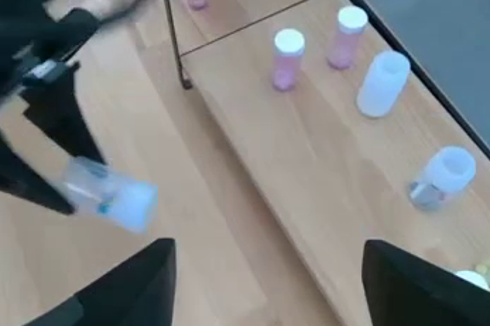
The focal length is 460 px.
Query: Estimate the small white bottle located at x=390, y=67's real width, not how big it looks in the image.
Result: 3.3 cm.
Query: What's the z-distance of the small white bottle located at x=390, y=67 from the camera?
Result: 38.6 cm.
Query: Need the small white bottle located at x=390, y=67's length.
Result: 6.1 cm.
